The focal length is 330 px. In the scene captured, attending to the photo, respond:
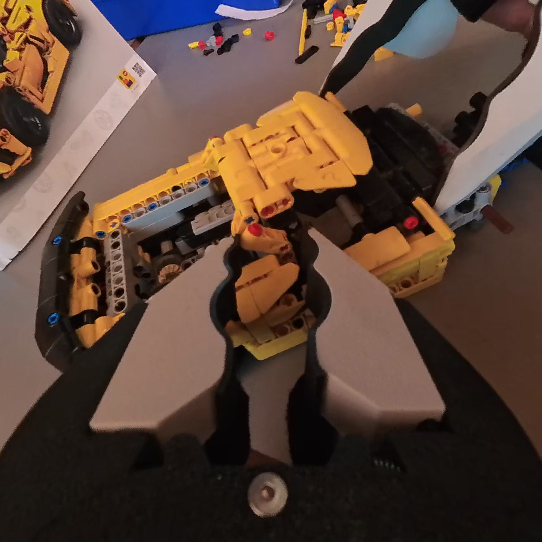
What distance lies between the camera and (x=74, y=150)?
31.8 centimetres

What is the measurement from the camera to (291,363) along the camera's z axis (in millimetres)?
167

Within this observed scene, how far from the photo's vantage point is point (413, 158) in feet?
0.50

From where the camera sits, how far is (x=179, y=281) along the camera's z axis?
0.335 feet

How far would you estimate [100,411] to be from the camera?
0.218 ft

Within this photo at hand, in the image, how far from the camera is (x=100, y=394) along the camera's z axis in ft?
0.23

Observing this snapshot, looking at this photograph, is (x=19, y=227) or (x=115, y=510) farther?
(x=19, y=227)

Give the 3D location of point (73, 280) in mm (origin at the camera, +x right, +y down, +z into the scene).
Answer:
(-98, 5, 166)

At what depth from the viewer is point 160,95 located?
1.174 ft

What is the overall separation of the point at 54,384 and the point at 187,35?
48.3 cm

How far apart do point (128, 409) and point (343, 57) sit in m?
0.19

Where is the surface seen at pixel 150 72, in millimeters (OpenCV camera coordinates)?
(-140, -232, 382)

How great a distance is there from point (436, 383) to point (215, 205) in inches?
5.97

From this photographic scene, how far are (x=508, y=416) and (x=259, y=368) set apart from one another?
12.1 centimetres

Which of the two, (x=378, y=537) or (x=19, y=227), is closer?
(x=378, y=537)

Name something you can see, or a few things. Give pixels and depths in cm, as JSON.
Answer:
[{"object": "yellow door panel", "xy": [265, 293], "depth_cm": 13.5}]

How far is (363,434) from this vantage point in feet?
0.22
